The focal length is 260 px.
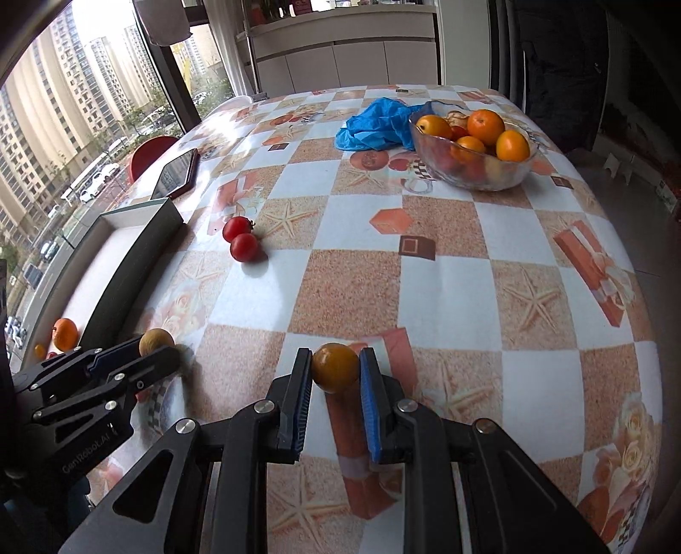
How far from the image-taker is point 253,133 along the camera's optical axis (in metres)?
0.37

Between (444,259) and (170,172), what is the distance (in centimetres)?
43.4

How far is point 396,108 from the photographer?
0.24 metres

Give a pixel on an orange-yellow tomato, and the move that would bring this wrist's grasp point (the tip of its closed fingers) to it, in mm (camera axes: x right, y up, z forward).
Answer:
(336,367), offset (0, 4, -22)

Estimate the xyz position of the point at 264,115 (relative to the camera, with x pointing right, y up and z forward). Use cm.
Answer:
(-14.0, 35.5, 42.9)

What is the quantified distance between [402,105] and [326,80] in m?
1.40

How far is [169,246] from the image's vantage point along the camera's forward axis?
233 mm

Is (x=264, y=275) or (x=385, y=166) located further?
(x=385, y=166)

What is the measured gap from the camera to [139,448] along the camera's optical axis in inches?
4.75

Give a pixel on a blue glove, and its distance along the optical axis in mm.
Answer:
(373, 126), 245 mm

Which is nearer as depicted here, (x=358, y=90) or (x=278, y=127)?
(x=278, y=127)

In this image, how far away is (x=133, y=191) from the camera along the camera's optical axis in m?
0.36

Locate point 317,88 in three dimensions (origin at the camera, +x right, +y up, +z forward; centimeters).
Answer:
(-10.3, 122.6, 123.2)

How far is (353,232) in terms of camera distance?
0.19 metres

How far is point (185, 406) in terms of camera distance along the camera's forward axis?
0.14m

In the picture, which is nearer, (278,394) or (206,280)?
(278,394)

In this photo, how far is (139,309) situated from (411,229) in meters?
0.24

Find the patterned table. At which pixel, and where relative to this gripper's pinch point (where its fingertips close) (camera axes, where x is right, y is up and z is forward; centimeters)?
(353,289), offset (1.1, 3.8, 3.5)

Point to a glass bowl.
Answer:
(472, 171)

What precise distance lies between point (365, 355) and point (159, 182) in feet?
1.42

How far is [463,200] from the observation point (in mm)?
195
